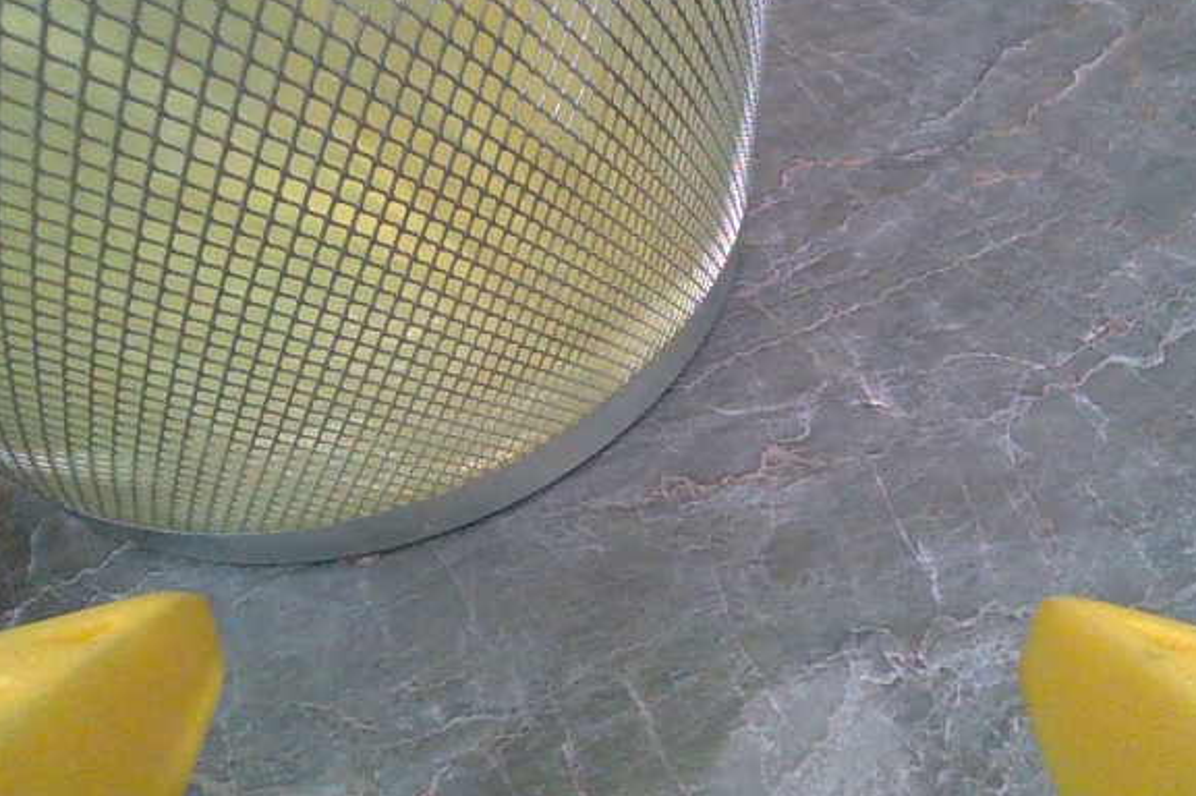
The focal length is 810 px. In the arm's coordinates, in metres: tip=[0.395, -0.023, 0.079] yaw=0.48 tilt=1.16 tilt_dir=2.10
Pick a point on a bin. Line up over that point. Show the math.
Bin: pixel (365, 150)
Going straight down, the gripper lands at: (664, 761)
Error right in the image ≈ -0.028 m
Error up in the image ≈ 0.050 m
Image right, in the arm's axes = (cos(yaw), sin(yaw)) = (cos(0.48), sin(0.48)) = (0.887, 0.462)
Image up, in the arm's axes = (-sin(yaw), cos(yaw)) = (-0.462, 0.887)
Move = error right × image right + error up × image up = -0.028 × (0.887, 0.462) + 0.050 × (-0.462, 0.887) = (-0.048, 0.031) m
New position = tip + move = (0.395, -0.023) + (-0.048, 0.031) = (0.347, 0.008) m
Distance to move = √((-0.048)² + 0.031²) = 0.057 m
Lined up already (within 0.02 m)? 0.057 ≥ 0.02, so no
